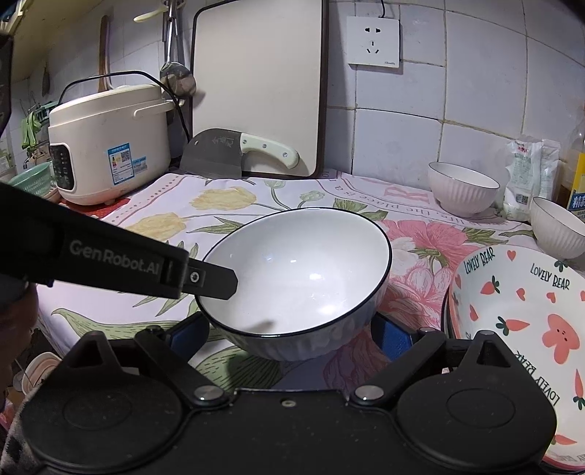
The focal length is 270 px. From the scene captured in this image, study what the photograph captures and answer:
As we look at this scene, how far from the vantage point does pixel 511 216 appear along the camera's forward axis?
1.092 feet

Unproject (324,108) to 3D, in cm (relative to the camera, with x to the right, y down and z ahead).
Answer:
(5.8, -22.9, 38.6)

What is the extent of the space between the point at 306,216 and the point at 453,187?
0.810 feet

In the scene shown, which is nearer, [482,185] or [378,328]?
[378,328]

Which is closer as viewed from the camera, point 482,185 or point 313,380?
point 313,380

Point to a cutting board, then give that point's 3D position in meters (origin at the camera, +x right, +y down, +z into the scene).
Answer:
(256, 88), at (-0.054, -0.283, 0.405)

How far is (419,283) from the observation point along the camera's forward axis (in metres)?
0.224

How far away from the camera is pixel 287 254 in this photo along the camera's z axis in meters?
0.188

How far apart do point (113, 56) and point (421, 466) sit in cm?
91.7

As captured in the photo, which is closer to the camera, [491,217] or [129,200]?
[491,217]

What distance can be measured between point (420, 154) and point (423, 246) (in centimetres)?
21.6

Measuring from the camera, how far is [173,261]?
0.094 meters

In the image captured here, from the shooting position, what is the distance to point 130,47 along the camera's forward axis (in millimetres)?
470

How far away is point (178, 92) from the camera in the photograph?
17.29 inches

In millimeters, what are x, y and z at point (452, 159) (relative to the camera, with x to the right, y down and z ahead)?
(277, -157, 380)

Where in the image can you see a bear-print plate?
[519, 322]

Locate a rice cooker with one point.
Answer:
(110,146)

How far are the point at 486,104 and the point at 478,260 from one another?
1.072ft

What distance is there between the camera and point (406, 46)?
309mm

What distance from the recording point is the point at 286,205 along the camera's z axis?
1.184 feet
